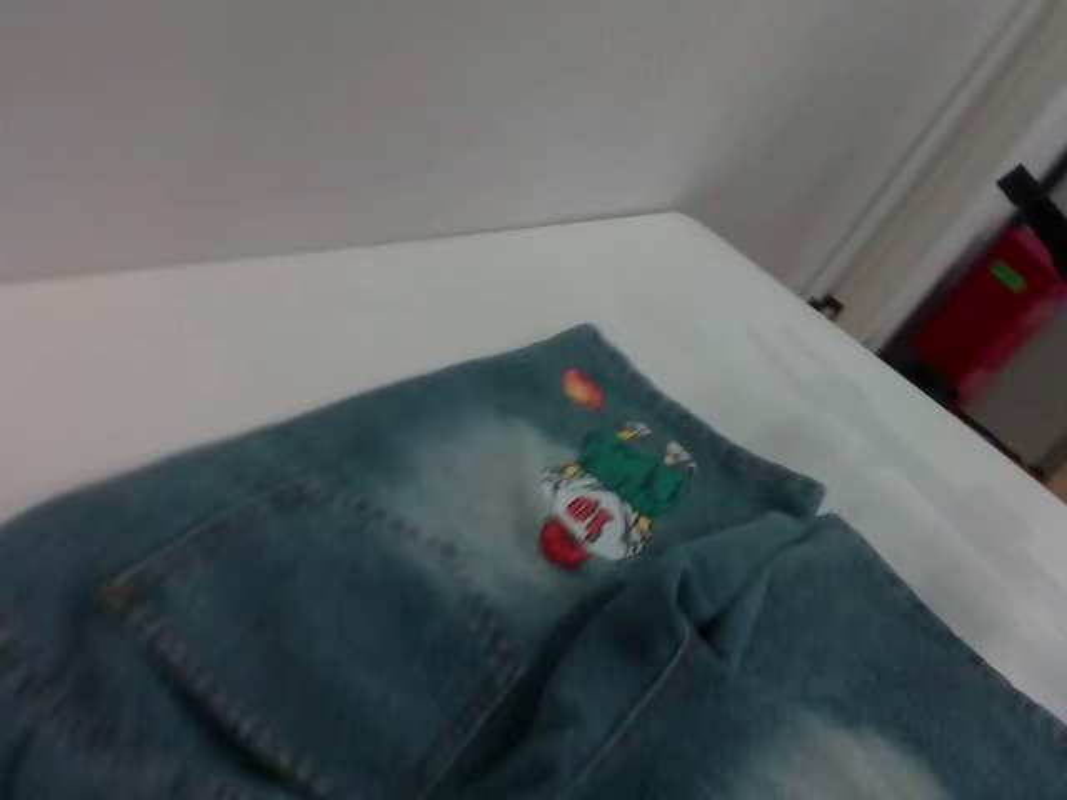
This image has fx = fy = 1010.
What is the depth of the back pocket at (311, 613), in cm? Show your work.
Actual size ≈ 12.1 cm
Edge pixels: (224, 518), (449, 762)
Size in pixels = √((449 − 224)² + (762 − 518)²) = 332 px
Distance = focal length × actual size ÷ size in pixels = 1010 × 12.1 ÷ 332 = 36.8 cm
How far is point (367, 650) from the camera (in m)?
0.369
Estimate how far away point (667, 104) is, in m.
0.760
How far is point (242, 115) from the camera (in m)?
0.454
